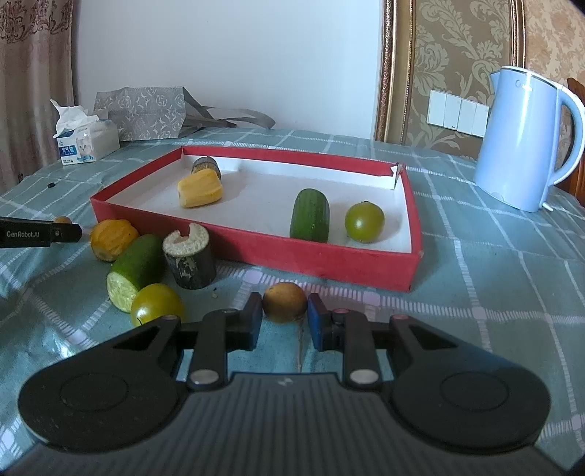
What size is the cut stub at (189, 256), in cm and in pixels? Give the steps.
Actual size ≈ 4.0 cm
Endpoints: (184, 236), (198, 289)
Apparent size = √((198 − 184)² + (289 − 236)²) = 55 px
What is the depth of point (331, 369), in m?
0.138
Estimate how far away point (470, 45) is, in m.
0.439
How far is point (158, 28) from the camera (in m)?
0.681
